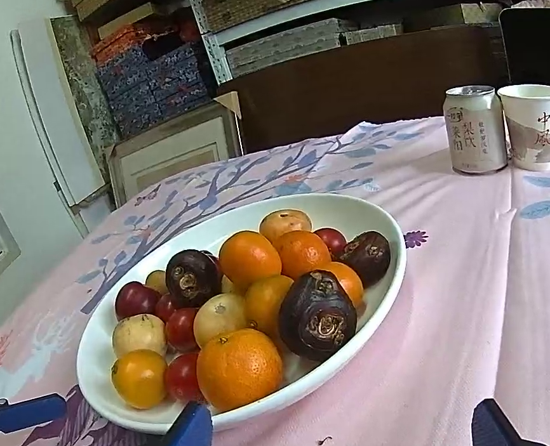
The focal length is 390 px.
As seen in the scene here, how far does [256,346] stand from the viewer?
18.6cm

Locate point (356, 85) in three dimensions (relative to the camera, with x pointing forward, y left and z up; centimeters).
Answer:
(114.9, -23.4, 43.3)

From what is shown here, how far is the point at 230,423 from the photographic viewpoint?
0.162 metres

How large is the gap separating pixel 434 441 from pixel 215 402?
109 mm

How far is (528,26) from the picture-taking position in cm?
79.4

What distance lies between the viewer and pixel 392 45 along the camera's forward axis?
3.469 ft

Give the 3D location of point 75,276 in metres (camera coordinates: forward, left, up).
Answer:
(0.514, 0.291, -0.063)

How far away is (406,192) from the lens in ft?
1.257

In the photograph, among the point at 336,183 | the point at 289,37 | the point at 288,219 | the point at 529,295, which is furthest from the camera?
the point at 289,37

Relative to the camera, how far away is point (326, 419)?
0.593 feet

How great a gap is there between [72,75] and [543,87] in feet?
5.568

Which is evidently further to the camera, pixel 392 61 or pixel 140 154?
pixel 140 154

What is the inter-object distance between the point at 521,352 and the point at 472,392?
36 millimetres

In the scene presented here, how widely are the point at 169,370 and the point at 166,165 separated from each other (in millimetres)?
1320

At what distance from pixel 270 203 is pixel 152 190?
0.469m

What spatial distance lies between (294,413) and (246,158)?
0.570m

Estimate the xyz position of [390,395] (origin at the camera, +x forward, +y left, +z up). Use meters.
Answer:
(0.178, -0.058, -0.087)

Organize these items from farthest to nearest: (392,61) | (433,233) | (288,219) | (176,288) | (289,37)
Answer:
(289,37) > (392,61) > (288,219) > (433,233) > (176,288)

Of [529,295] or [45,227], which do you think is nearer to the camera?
[529,295]

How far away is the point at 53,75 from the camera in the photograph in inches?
53.84

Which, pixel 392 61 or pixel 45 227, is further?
pixel 45 227

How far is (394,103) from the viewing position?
3.684 feet

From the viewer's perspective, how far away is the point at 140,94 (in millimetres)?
1545
